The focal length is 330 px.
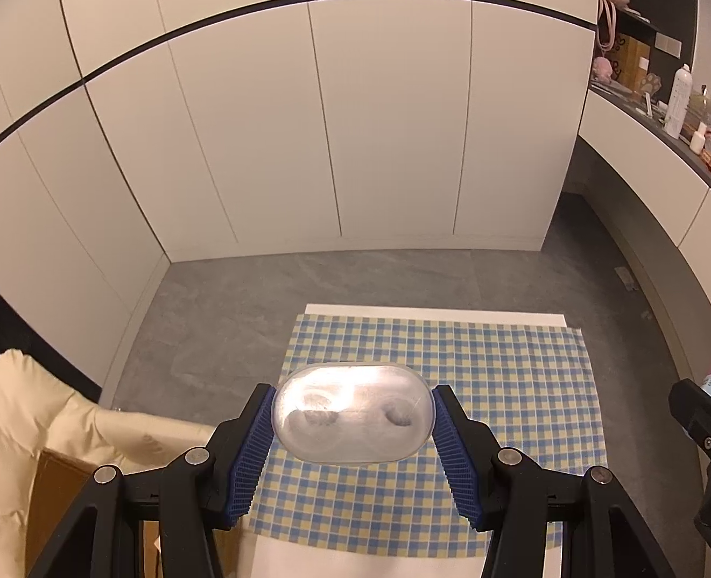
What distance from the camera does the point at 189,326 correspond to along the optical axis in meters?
1.222

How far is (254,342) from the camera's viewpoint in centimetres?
114.9

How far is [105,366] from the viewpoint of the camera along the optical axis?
3.263 ft

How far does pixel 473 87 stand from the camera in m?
0.852

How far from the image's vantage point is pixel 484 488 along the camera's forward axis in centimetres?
6.6

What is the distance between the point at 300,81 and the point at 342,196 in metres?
0.466

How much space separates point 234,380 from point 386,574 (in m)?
0.858

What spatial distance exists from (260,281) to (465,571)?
124.6 cm

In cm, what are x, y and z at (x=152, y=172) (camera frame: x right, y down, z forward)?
(-81.8, -48.6, 110.1)

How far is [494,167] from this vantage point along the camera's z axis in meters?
1.066

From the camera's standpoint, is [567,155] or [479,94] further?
[567,155]

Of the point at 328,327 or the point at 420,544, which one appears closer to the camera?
the point at 420,544

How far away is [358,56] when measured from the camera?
0.808m

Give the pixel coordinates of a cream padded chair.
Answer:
[25,445]

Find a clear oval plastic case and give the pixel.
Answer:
[351,413]

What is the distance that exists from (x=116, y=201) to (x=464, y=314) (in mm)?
1345

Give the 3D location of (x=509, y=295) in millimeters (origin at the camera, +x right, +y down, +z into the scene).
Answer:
(605, 20, 1200)

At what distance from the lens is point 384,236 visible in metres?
1.356

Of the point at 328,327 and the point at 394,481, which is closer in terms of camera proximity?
the point at 394,481

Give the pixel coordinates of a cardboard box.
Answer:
[57,499]
